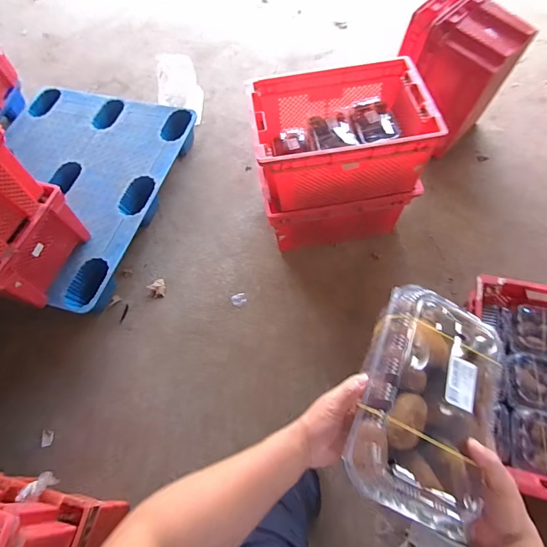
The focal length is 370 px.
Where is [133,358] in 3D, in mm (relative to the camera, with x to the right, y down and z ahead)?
(-594, 354, 1599)

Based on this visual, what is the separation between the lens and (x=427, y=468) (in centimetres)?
43.2

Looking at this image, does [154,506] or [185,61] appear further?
[185,61]

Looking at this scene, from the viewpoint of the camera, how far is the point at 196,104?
2.103 m

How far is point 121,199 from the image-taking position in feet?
5.609

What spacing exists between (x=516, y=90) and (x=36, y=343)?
2.730 meters

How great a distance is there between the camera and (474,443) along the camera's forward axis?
435mm

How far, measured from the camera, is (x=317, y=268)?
1591 mm

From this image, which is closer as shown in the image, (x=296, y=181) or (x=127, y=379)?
(x=296, y=181)

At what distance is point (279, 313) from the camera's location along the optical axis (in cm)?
155.2

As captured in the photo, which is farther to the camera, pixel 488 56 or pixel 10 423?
pixel 10 423

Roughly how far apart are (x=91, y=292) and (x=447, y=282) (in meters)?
1.492

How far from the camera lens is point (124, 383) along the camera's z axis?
61.97 inches

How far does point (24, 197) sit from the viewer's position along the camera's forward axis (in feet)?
4.179

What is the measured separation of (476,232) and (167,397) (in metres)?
1.544

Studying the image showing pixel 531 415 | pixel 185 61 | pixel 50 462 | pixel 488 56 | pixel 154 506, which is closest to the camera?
pixel 154 506

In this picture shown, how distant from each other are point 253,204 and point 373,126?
25.93 inches

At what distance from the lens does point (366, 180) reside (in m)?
1.304

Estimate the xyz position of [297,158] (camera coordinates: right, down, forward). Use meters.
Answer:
(0.078, -0.370, 1.163)

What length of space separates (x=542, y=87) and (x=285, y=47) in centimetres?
150.7

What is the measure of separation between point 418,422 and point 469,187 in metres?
1.602

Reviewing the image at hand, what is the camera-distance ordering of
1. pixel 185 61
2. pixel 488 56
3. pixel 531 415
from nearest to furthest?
pixel 531 415 < pixel 488 56 < pixel 185 61

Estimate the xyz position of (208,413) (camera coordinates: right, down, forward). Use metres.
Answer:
(-0.246, 0.532, 1.445)
